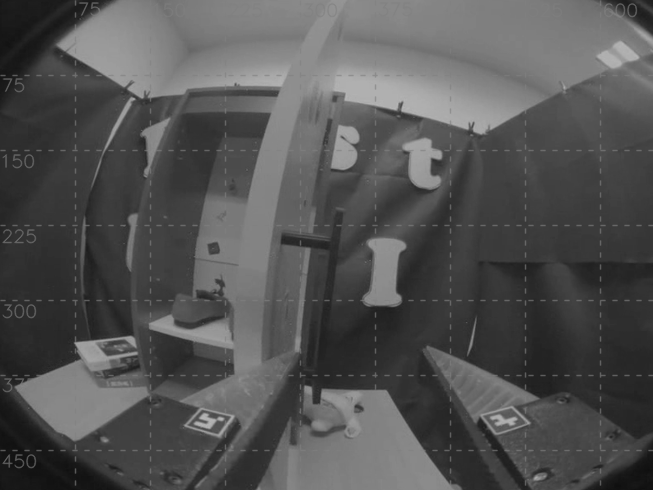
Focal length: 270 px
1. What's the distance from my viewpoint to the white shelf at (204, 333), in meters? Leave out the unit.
0.528
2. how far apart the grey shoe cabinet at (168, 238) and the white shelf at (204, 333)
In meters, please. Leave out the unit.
0.280
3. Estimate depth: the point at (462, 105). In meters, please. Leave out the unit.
1.420
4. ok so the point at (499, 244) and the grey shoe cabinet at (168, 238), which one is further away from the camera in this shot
point at (499, 244)
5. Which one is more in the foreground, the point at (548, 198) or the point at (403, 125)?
point at (548, 198)
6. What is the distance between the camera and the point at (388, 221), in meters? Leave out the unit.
1.061
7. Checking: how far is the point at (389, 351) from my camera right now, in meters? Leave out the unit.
1.044
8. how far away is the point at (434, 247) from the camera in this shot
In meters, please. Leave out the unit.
1.060
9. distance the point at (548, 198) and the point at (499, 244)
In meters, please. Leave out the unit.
0.318
